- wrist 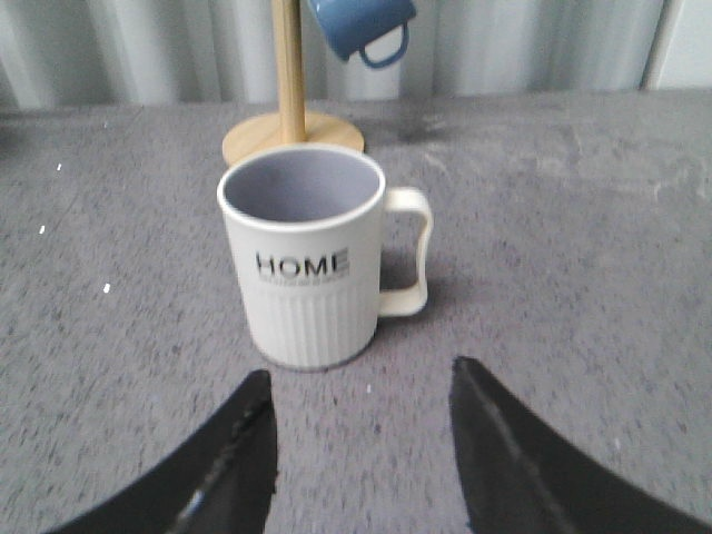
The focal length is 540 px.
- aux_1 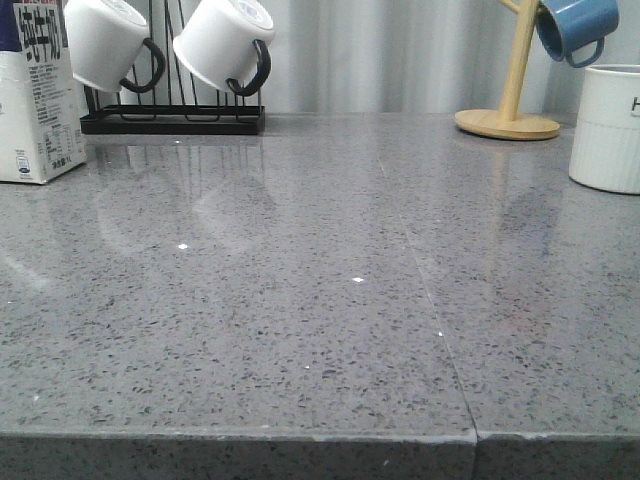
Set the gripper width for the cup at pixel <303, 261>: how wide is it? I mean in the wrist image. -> Approx. 10.1 cm.
